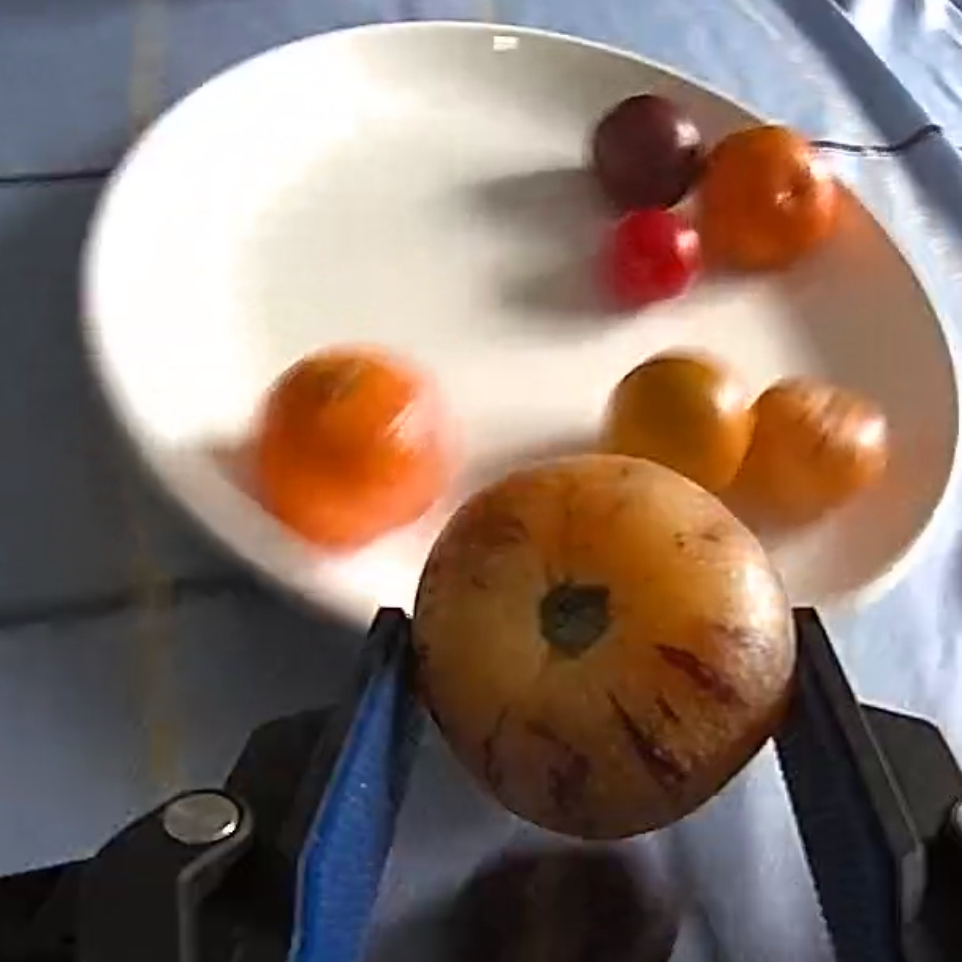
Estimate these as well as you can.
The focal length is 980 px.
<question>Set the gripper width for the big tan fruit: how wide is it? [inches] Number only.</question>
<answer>1.8</answer>
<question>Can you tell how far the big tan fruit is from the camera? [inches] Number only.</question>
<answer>4.0</answer>
